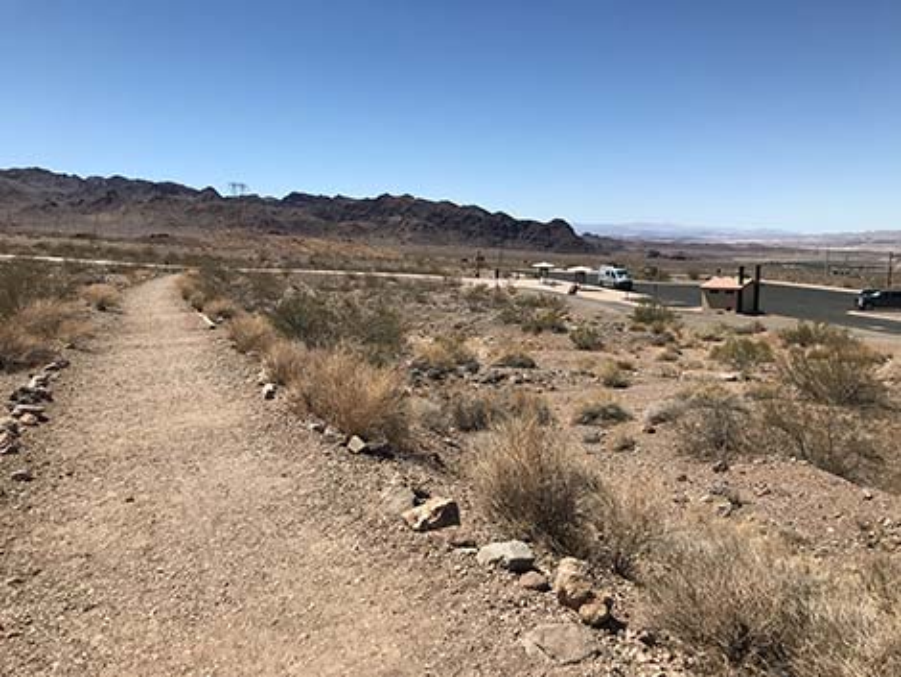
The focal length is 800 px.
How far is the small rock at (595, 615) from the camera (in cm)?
527.7
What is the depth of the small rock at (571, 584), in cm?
559.0
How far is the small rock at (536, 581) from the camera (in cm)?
582.0
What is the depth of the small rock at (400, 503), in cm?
775.4
